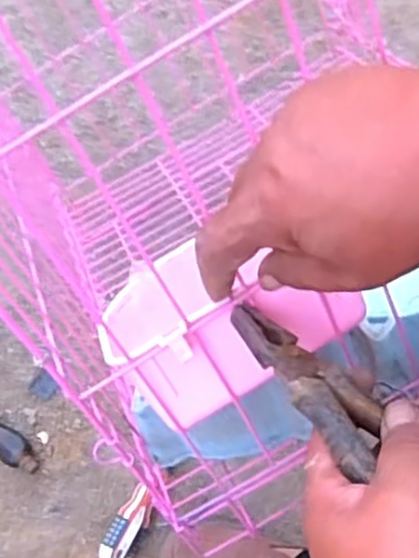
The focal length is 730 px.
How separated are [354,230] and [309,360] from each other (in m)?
0.089

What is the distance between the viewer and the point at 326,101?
0.994ft

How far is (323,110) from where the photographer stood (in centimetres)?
30.0

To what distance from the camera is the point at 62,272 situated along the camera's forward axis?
0.826 metres

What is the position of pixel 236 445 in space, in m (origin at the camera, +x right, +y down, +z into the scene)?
(0.018, 0.108, 0.460)

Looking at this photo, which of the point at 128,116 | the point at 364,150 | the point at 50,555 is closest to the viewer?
the point at 364,150

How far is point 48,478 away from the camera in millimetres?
767

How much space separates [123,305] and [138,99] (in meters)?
0.496

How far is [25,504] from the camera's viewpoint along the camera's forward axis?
759mm

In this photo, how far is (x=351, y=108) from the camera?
293mm

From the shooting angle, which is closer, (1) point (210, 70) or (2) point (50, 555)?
(2) point (50, 555)

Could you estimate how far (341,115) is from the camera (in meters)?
0.293

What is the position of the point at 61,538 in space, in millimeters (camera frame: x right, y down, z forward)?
(-159, 277, 749)

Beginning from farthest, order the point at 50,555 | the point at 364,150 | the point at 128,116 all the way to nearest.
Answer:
the point at 128,116 > the point at 50,555 > the point at 364,150

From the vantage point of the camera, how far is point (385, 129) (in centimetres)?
27.9

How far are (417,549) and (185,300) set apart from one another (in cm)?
22.2

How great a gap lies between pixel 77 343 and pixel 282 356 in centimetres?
48.9

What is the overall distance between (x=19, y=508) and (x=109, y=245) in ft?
1.008

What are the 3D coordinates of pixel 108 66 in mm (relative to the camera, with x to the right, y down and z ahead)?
(-114, -235, 893)

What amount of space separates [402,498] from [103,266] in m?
0.603

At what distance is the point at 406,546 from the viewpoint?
0.272 metres
